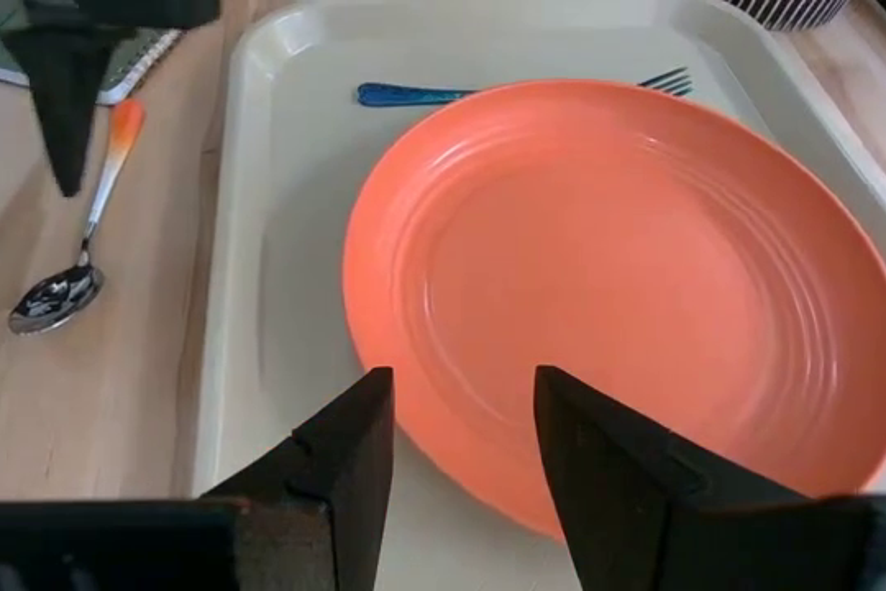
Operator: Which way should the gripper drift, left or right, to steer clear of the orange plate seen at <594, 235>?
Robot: left
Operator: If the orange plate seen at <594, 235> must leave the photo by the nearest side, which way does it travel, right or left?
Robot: right
